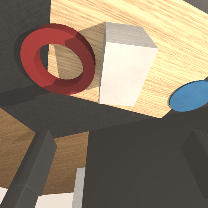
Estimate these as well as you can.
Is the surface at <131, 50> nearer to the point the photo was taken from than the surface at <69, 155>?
Yes.
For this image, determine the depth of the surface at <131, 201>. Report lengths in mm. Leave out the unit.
481
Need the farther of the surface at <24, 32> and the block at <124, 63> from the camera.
surface at <24, 32>
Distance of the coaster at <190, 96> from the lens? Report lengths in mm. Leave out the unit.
273
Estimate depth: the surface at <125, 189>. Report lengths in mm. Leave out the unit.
514
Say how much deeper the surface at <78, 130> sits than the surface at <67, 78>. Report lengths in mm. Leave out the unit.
132
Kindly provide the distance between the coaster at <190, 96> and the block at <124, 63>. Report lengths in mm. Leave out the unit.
214
